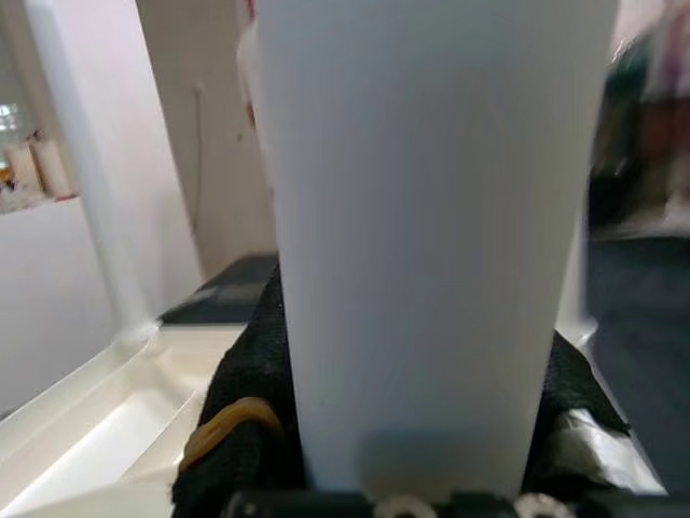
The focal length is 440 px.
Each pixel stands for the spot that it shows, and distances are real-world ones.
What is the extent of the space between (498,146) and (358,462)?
44mm

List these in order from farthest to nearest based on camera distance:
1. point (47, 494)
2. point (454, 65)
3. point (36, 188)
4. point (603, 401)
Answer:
point (36, 188) > point (47, 494) > point (603, 401) > point (454, 65)

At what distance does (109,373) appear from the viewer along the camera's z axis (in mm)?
418

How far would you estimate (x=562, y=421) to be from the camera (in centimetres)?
6.4

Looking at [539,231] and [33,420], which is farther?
[33,420]

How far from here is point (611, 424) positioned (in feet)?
0.210

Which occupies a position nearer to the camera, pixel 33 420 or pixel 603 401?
pixel 603 401

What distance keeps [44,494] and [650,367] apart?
0.464m

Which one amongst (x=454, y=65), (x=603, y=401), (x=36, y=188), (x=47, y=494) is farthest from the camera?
(x=36, y=188)

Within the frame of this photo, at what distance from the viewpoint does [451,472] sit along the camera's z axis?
0.194ft

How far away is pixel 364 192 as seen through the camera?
0.051m

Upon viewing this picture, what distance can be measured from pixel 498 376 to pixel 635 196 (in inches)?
36.93

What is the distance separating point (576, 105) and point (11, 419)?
47.9 cm

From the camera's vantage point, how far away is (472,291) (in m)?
0.055

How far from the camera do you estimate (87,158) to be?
469 millimetres

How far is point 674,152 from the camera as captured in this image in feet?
2.643

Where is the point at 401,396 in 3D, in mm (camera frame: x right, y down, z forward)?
(7, 19, 58)

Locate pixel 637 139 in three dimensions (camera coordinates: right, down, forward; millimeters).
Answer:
(536, -216, 796)

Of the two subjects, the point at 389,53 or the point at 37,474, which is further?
the point at 37,474

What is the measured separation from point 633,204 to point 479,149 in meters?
0.949

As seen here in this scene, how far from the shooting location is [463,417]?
0.059 metres

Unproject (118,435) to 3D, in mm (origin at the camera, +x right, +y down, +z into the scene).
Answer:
(-182, 142, 346)
